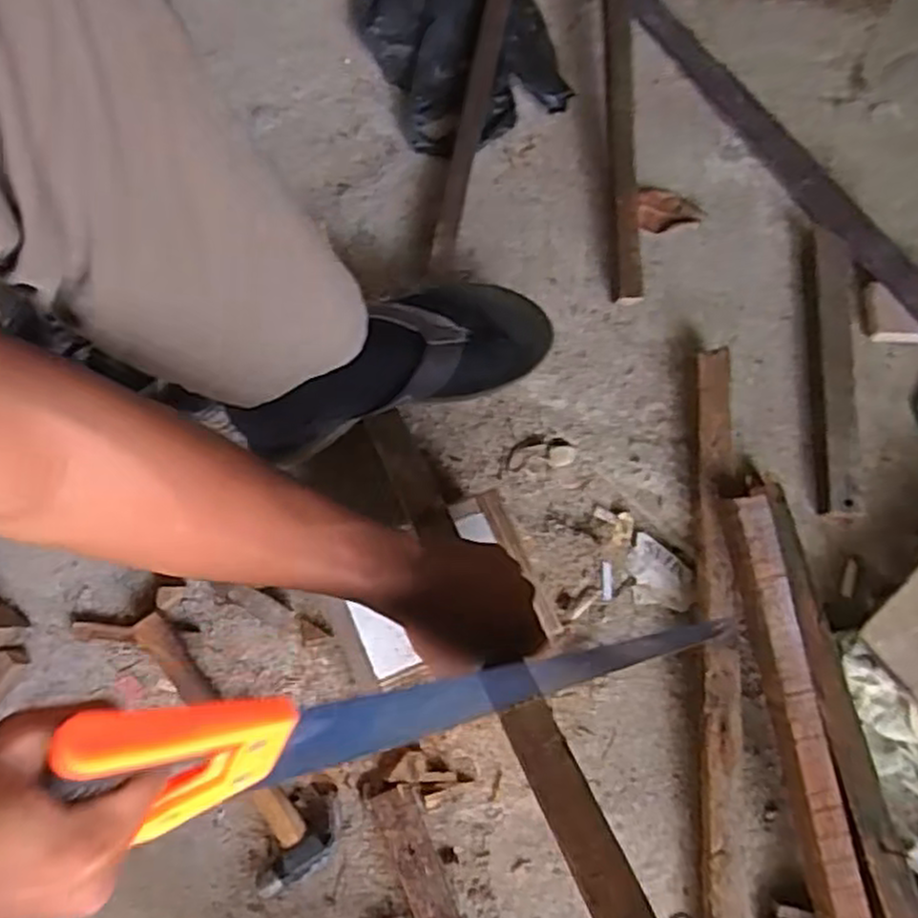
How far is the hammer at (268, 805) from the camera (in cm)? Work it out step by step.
Edges: (154, 610), (297, 884)
Real size across the view ≈ 25.9 cm
Size in the image = √((297 − 154)² + (884 − 610)²) = 309 px
Focal length ≈ 740 px
Depth = focal length × real size / size in the image = 740 × 25.9 / 309 = 62.0 cm
